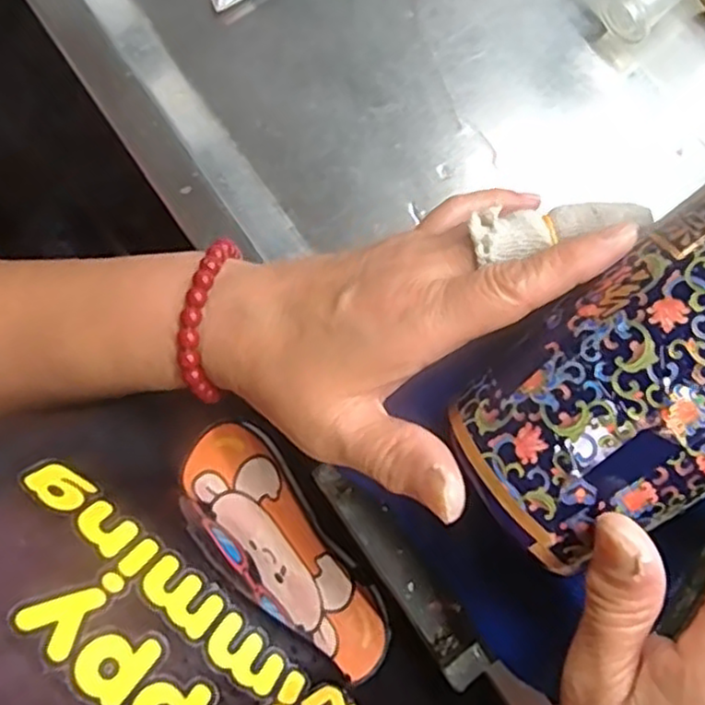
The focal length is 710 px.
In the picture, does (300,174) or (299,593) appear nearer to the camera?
(299,593)

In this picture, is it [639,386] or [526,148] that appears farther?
[526,148]

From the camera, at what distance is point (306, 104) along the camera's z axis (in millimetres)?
363

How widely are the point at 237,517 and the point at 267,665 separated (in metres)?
0.08

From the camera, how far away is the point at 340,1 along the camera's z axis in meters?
0.37

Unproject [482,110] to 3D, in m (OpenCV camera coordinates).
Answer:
(0.067, -0.125, 0.348)

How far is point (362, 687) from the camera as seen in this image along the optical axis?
11.76 inches

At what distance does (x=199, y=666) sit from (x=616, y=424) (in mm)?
144

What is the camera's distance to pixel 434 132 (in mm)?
350

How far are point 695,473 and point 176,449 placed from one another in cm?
20.1

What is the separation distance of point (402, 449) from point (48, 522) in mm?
106

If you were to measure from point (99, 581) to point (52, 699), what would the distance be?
33 millimetres

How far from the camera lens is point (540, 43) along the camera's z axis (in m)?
0.35

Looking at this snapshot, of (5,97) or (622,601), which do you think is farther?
(5,97)

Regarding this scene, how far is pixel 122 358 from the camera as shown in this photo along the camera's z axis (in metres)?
0.28

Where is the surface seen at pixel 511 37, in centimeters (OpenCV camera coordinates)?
(8.4, -16.7, 35.3)

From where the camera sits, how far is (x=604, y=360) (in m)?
0.21

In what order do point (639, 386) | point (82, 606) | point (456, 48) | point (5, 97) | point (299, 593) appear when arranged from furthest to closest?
point (5, 97) > point (456, 48) > point (299, 593) > point (82, 606) > point (639, 386)

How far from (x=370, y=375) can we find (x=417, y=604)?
11.6 cm

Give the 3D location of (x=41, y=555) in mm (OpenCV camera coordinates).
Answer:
(-85, 56, 225)

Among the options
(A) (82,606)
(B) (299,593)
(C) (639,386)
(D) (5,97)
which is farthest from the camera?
(D) (5,97)

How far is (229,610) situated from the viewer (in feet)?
0.82

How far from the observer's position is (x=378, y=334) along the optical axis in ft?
0.79
